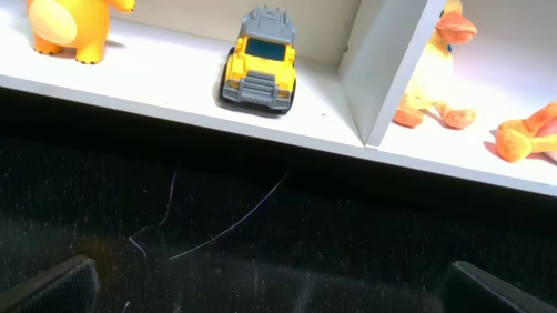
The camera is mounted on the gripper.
Suppose the camera were aimed squarely at the yellow plush duck. Which way, left or right, should it pan to center the shelved yellow truck?
Answer: Left
Is the list [the shelved yellow truck, the yellow plush duck] already sorted by image x from smallest to largest, with x growing rightward?
Answer: Yes
